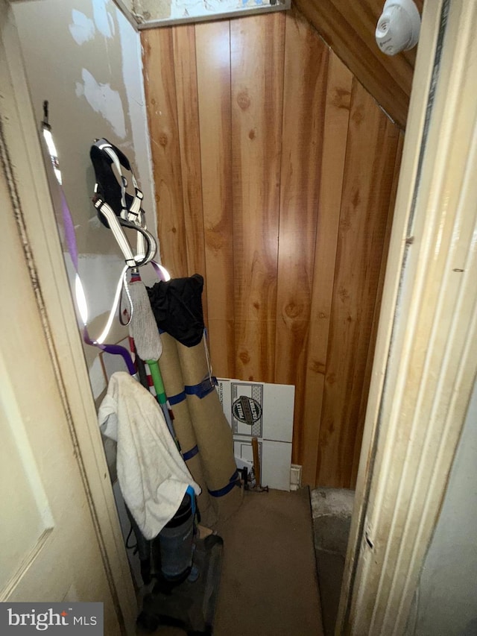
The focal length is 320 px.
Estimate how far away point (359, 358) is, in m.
1.349
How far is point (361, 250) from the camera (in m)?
1.221
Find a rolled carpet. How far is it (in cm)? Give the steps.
Position in the image: (184, 426)
Edge pixels: (162, 333), (209, 526)
Size in pixels = √((209 − 162)² + (526 − 333)²) = 199 px
Actual size ≈ 80.2 cm
Depth = focal length × actual size / size in pixels = 320 × 80.2 / 199 = 129.0 cm
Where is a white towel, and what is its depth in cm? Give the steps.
Position in the image: (144, 455)
Edge pixels: (118, 373), (165, 525)
Size in pixels = √((165 − 118)² + (525 − 373)²) = 159 px
Actual size ≈ 48.1 cm
Depth = focal length × actual size / size in pixels = 320 × 48.1 / 159 = 96.8 cm
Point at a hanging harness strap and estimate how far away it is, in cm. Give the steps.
Position in the image: (121, 203)
Edge pixels: (98, 140), (141, 264)
Size in pixels = √((141 − 98)² + (264 − 140)²) = 131 px
Actual size ≈ 36.9 cm
Depth = focal length × actual size / size in pixels = 320 × 36.9 / 131 = 90.1 cm
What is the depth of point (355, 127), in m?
1.099
